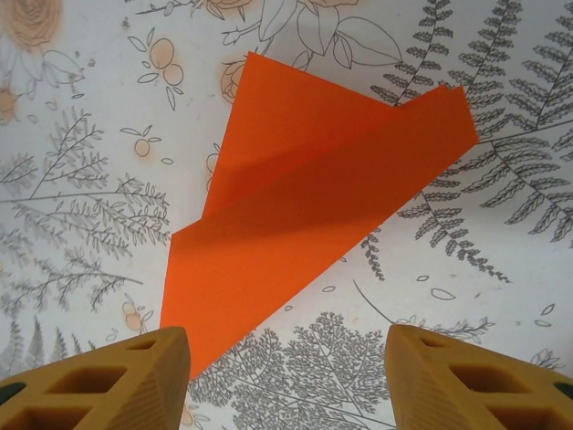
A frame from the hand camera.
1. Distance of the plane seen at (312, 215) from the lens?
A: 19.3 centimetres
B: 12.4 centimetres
B
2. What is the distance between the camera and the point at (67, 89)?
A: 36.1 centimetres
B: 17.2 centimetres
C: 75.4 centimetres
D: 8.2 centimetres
B
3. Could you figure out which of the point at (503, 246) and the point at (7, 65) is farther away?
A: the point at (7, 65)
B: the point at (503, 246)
A
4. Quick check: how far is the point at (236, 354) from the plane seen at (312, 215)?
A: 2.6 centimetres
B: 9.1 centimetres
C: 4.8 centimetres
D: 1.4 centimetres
B
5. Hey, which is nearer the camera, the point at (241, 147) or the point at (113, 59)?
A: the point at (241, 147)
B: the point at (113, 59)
A
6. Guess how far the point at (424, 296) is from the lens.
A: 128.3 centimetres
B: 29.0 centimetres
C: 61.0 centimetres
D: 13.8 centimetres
D
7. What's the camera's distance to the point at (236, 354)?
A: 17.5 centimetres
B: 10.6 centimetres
A
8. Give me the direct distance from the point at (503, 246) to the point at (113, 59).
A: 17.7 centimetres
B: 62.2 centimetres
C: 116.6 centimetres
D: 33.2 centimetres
A
